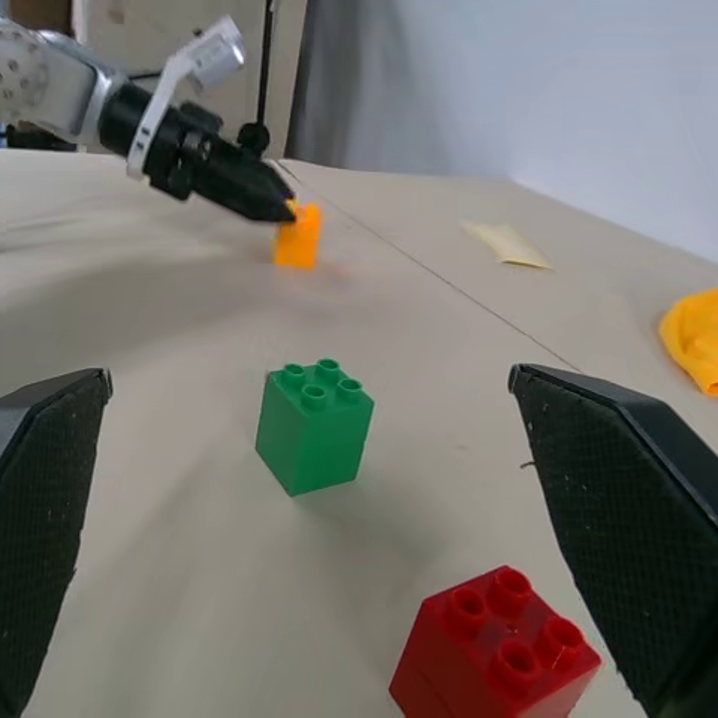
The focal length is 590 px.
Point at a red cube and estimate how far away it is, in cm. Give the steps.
Position in the image: (491, 654)
Opposite edges: (407, 642), (585, 642)
Size in pixels = 585 − 407 = 178 px
Physical size ≈ 4.2 cm
Depth = focal length × physical size ÷ size in pixels = 590 × 4.2 ÷ 178 = 13.9 cm
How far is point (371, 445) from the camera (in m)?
0.263
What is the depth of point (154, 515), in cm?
20.8
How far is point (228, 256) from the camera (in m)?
0.442
